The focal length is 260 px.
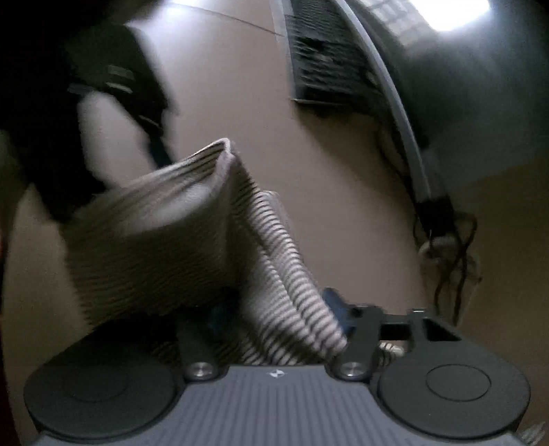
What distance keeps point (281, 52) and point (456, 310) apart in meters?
0.49

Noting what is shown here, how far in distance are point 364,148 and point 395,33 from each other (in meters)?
0.18

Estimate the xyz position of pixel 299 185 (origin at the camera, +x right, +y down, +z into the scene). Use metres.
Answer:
(0.027, -0.041, 0.281)

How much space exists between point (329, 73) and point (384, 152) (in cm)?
14.9

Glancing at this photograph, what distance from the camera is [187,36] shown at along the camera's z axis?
28.8 centimetres

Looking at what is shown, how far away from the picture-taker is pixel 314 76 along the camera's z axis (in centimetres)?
31.7

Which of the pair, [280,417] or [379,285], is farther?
[379,285]

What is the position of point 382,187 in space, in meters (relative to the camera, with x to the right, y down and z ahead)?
(0.153, -0.051, 0.342)

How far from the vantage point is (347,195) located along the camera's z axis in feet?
1.01

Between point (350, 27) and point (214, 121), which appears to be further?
point (350, 27)

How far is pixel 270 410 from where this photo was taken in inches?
1.74

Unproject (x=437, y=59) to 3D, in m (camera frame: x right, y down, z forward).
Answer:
(0.178, -0.184, 0.199)

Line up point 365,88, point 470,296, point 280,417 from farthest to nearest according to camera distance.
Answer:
point 365,88 → point 470,296 → point 280,417

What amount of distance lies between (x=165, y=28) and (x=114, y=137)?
211 mm

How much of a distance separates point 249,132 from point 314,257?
0.517 feet

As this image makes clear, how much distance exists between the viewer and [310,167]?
0.980 feet

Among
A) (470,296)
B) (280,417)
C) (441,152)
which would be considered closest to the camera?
(280,417)

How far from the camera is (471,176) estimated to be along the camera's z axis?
0.17m

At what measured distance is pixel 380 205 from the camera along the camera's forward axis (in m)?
0.33

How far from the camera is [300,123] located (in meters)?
0.32

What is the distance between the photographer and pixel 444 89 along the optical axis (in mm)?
195

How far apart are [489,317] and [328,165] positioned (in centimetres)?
31.8

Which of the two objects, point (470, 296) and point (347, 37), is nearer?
point (470, 296)
